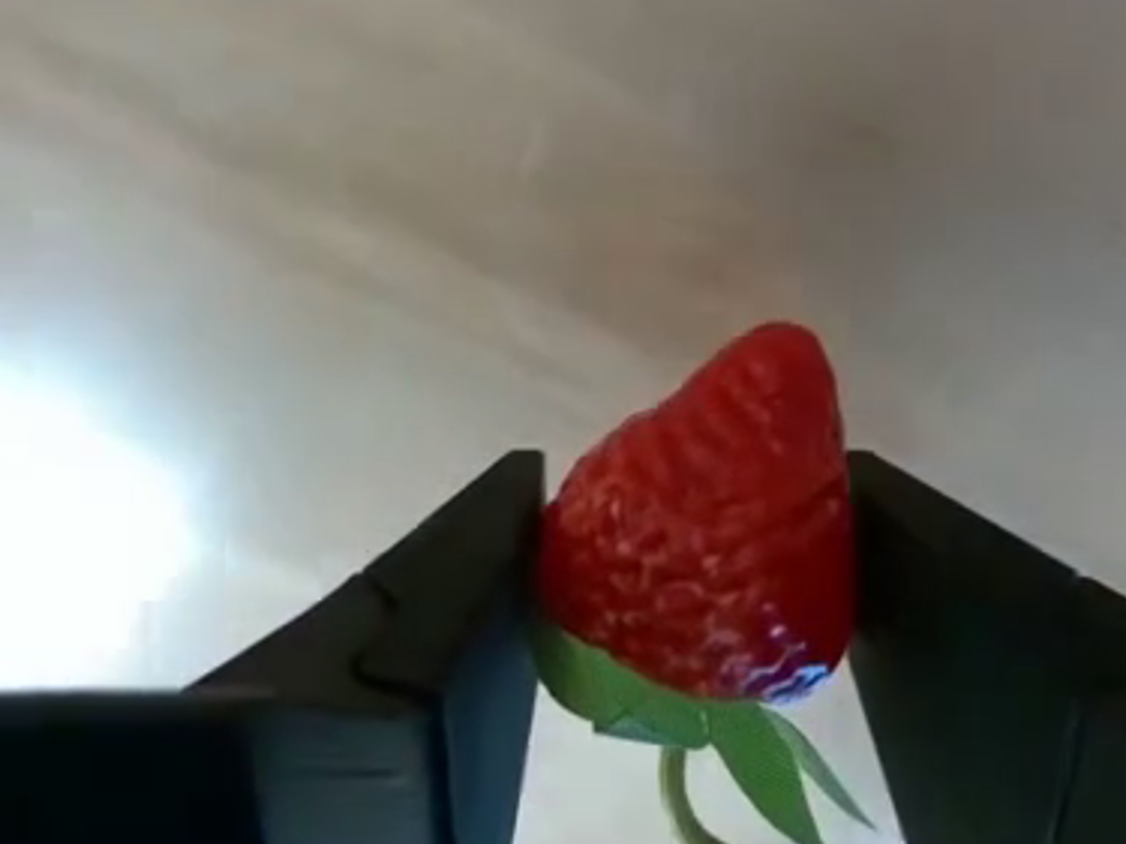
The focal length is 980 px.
(1) Any idea how wide the red strawberry seen at 701,533 is? Give it in millimetres. Just the number.
Solution: 28
